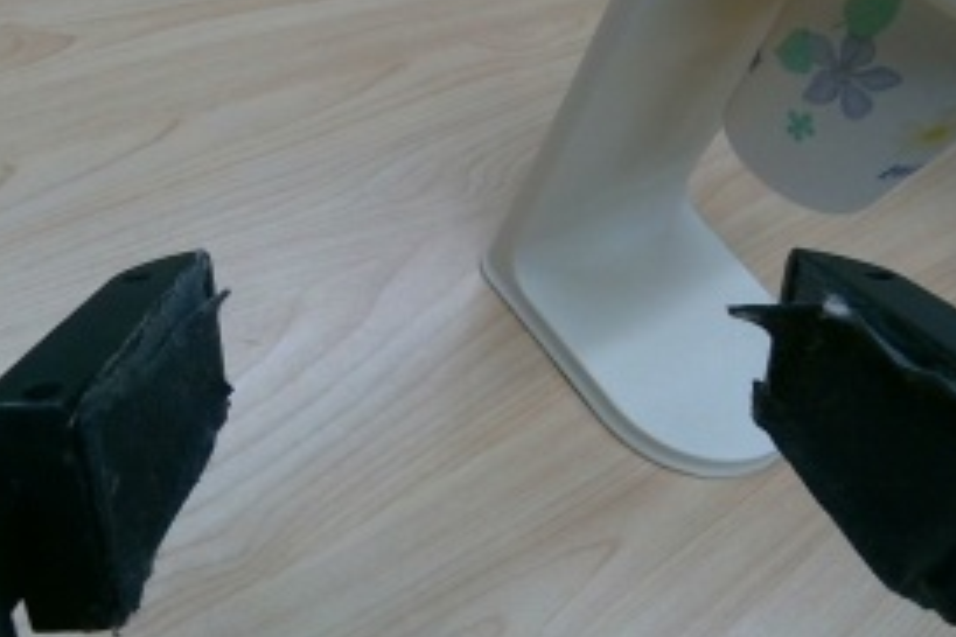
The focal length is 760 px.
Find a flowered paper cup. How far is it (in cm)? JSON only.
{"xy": [873, 78], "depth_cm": 18.1}
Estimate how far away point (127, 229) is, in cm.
27.8
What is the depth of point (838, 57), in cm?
18.5
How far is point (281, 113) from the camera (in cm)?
32.8
